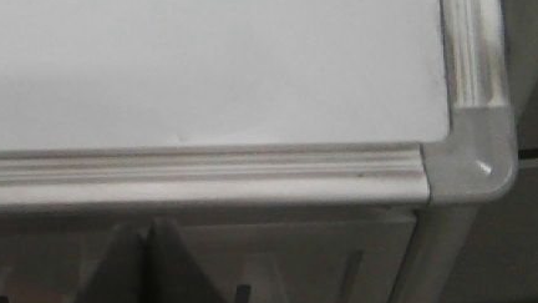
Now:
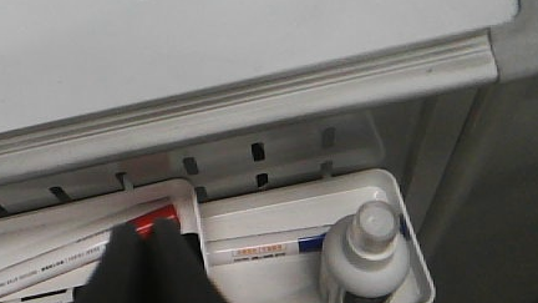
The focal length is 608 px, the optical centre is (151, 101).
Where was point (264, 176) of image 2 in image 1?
out of view
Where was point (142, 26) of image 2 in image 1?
[70, 67]
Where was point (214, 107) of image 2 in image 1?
[129, 173]
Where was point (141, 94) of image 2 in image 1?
[51, 141]
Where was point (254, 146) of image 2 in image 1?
hidden
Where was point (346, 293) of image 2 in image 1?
out of view
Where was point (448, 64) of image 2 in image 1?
[380, 170]
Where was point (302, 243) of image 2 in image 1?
out of view
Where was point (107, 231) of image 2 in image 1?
out of view
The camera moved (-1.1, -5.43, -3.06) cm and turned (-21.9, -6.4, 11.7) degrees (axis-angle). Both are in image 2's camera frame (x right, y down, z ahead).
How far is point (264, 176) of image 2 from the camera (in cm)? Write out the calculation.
Match in image 1: out of view, so can't triangulate
Depth by eye ≈ 37.1 cm
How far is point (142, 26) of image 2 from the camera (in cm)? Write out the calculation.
Match in image 1: (70, 67)
Lens distortion: small
Corrected for the turn = (70, 67) rotated by (21.9, 6.4, -11.7) degrees = (103, -168)
Parallax in y = -168 - 26 = -194 px
Pixels from centre = -168 - 101 = -269 px
Depth = (focal length * move down - pixels from centre * move ahead) / parallax = (608 * (-5.43) - (-269) * (-3.06)) / (-194) = (-3301.44 - 823.14) / (-194) = -4124.58 / (-194) = 21.3 cm
